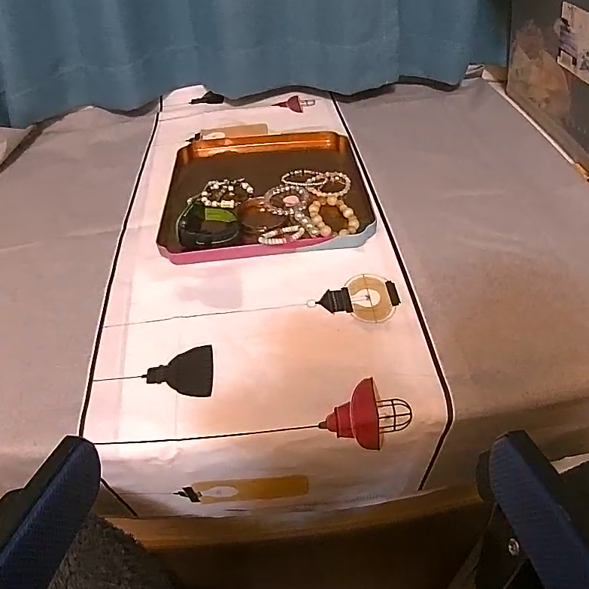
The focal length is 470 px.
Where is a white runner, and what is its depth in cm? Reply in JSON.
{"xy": [253, 365], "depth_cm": 41.8}
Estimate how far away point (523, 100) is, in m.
0.746
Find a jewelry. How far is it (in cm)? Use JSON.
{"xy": [290, 211], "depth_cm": 55.6}
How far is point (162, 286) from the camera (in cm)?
49.2
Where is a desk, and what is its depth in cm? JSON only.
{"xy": [508, 259], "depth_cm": 49.0}
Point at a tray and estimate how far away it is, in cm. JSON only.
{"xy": [260, 147], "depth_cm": 67.8}
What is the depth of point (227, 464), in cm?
38.1
